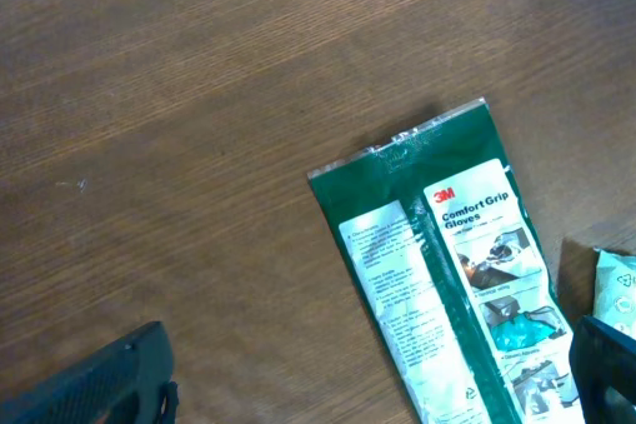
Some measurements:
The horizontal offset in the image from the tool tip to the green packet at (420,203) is 3.5 centimeters to the right.
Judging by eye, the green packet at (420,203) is 30.3 centimeters from the camera.
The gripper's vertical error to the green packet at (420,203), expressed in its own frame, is 6.4 centimeters down.
